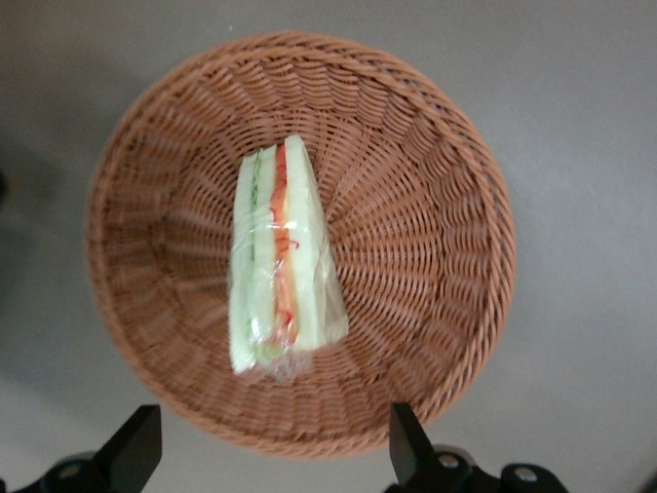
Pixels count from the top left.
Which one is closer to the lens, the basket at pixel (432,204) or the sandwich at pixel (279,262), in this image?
The sandwich.
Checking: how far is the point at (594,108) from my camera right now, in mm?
281 millimeters.
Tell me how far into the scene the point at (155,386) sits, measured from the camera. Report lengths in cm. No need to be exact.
30 centimeters.
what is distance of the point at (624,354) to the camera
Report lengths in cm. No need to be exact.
32 centimeters.
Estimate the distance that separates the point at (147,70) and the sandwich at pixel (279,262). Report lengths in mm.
205 millimeters.
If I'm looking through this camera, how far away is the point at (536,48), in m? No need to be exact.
0.28 meters.
